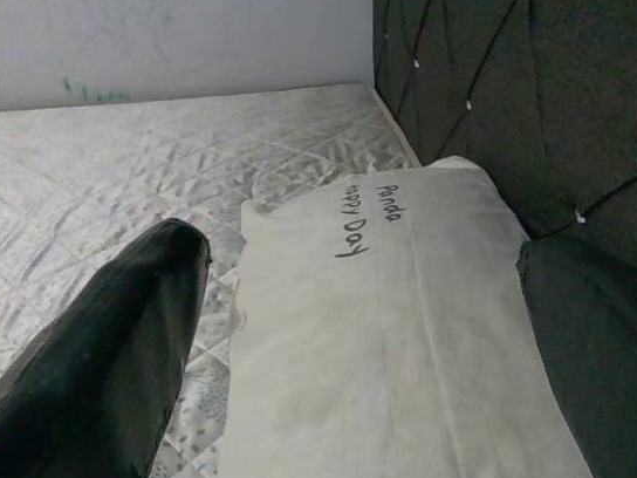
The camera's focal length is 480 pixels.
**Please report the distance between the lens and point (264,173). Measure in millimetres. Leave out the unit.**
917

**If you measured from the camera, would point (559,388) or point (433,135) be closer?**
point (559,388)

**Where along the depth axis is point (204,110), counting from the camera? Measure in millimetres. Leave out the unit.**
1209

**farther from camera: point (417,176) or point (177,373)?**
point (417,176)

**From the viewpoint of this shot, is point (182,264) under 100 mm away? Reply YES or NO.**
YES

